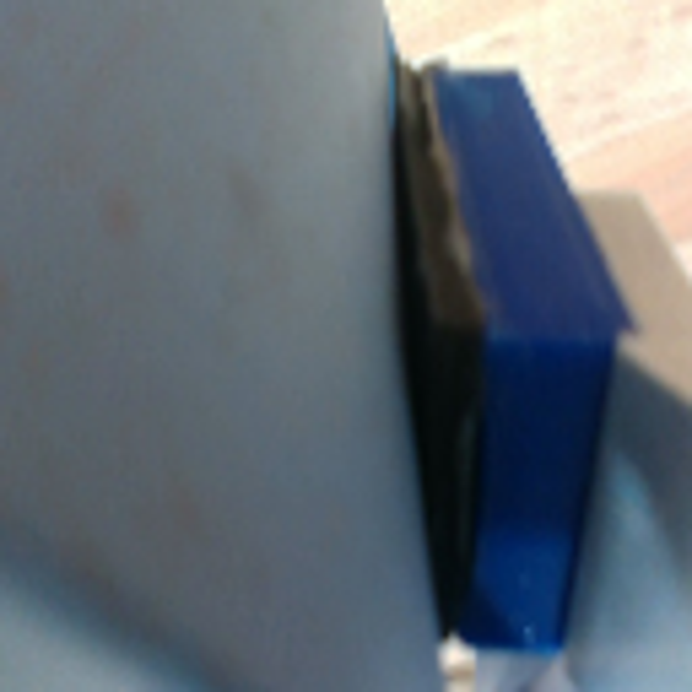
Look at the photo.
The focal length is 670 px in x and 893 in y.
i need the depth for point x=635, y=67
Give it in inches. It's roughly 6.6 inches from the lens.
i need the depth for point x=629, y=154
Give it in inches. It's roughly 7.1 inches from the lens.
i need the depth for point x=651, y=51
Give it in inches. It's roughly 6.5 inches from the lens.
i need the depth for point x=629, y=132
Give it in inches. It's roughly 7.0 inches from the lens.
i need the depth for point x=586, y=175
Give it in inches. It's roughly 7.2 inches from the lens.
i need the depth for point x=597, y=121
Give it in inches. It's roughly 6.9 inches from the lens.
